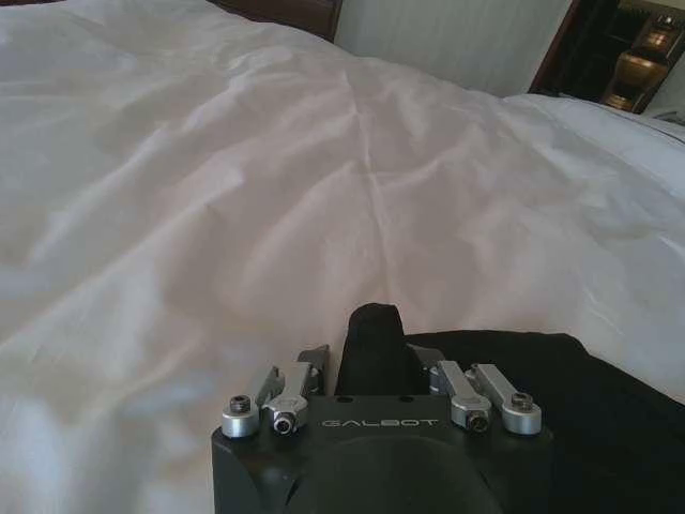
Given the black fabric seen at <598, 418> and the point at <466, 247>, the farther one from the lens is the point at <466, 247>.
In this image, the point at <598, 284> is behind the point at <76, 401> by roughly 211 millimetres.
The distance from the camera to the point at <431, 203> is 405 millimetres.
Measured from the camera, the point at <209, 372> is 179 millimetres away.
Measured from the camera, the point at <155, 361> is 171 millimetres away.
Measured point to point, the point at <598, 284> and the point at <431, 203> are 160 millimetres apart.
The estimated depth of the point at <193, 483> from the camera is 143 millimetres.
